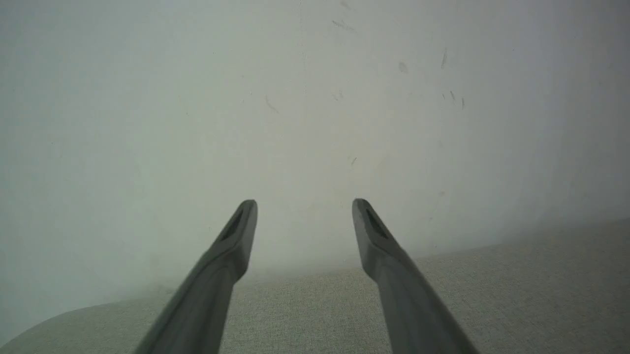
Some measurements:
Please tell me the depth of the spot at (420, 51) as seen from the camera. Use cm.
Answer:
Roughly 35.5 cm.
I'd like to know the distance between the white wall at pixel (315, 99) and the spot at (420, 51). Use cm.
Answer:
Estimated: 17.2 cm.
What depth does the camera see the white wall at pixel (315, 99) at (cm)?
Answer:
Looks like 36.0 cm.
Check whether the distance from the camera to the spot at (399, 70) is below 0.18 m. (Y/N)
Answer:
N.
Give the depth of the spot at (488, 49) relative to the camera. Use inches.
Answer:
Roughly 14.4 in from the viewpoint.
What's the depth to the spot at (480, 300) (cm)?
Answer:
It's roughly 23.4 cm from the lens.
